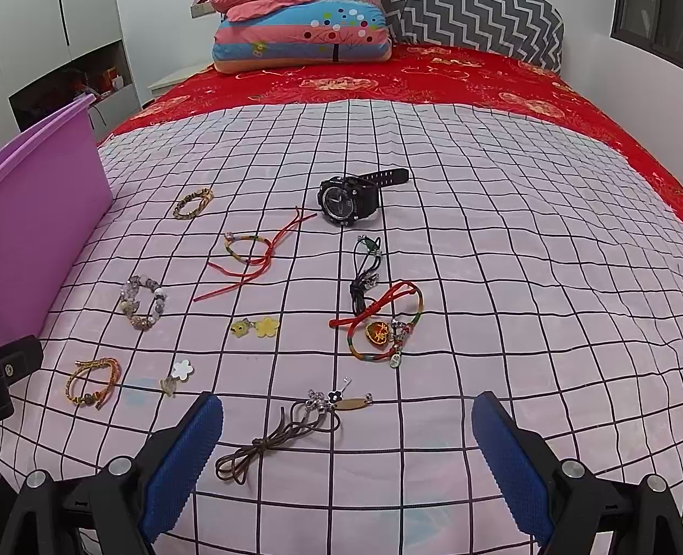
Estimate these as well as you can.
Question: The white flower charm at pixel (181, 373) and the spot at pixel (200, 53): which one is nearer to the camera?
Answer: The white flower charm at pixel (181, 373)

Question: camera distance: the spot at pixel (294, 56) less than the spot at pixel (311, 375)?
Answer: No

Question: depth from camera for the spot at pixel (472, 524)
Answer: Around 16.0 centimetres

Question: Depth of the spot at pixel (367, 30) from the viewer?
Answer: Around 90.4 centimetres

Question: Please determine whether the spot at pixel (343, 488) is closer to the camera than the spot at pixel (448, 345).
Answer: Yes

